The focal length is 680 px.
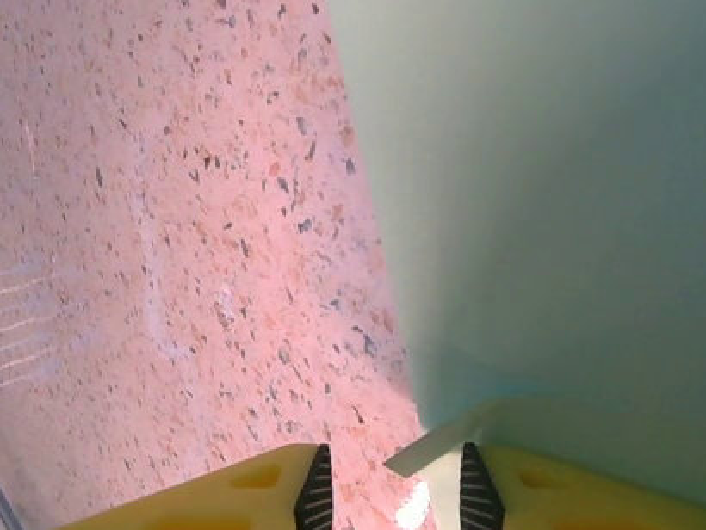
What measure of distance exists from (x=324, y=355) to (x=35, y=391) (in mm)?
250

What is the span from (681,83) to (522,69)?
18 millimetres

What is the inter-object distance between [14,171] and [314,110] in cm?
18.6

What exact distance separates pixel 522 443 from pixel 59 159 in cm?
17.0

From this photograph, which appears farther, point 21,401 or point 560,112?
point 21,401

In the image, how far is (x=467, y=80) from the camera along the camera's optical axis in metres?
0.079

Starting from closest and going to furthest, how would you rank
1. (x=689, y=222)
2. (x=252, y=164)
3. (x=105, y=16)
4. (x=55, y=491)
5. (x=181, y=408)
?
(x=689, y=222) → (x=252, y=164) → (x=105, y=16) → (x=181, y=408) → (x=55, y=491)

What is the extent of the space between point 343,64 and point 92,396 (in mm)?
193

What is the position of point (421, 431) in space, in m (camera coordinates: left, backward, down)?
(-0.011, -0.105, 0.026)

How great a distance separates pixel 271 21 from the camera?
0.106 metres

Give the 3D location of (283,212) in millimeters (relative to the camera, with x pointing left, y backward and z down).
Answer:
(12, -118, -9)

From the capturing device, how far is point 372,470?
0.119 m

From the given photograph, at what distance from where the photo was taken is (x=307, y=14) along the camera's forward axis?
9.8 centimetres

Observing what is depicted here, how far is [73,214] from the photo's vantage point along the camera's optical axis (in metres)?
0.209

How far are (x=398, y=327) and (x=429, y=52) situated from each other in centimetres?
4.1

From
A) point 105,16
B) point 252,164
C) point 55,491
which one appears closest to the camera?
point 252,164

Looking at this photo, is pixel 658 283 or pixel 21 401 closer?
pixel 658 283

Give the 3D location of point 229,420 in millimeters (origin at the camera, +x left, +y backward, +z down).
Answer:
(28, -160, 36)

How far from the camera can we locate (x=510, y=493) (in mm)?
74

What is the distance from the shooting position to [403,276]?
9.8 cm

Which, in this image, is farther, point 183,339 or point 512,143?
point 183,339

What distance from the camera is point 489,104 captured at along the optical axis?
0.078 m

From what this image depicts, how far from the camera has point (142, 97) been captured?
0.149 metres
